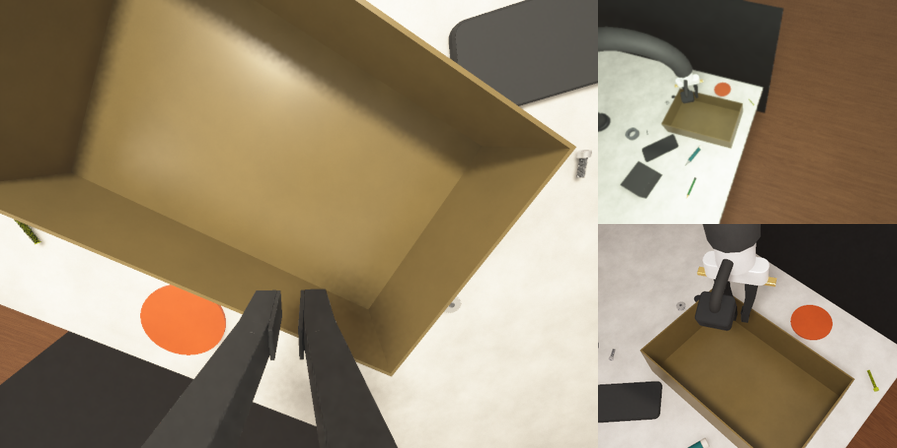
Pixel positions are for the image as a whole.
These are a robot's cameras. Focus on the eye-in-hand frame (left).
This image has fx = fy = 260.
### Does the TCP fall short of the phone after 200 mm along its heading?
nope

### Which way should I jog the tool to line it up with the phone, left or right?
right

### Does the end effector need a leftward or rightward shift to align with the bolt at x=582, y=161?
right

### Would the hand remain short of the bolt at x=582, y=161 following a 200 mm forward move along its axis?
nope

